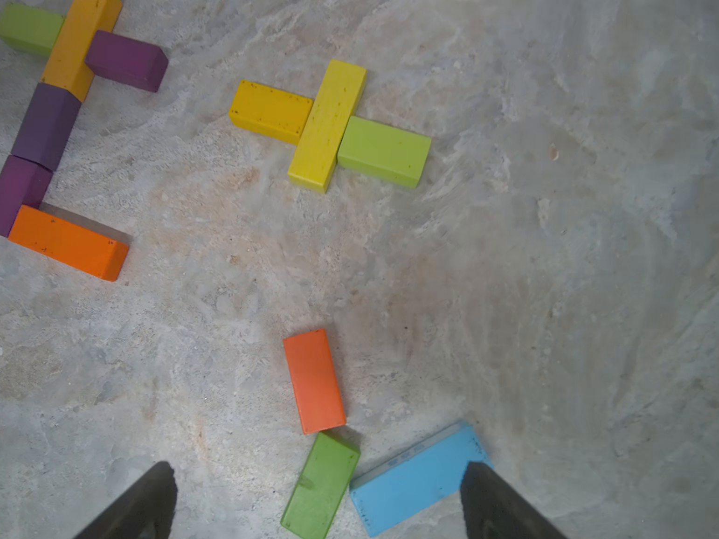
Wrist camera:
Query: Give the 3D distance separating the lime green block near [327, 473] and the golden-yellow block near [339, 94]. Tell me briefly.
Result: Around 25.2 centimetres, point to point.
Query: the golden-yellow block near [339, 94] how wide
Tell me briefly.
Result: Maybe 2.9 centimetres.
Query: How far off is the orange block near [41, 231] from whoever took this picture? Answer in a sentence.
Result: The orange block near [41, 231] sits about 24.7 centimetres away.
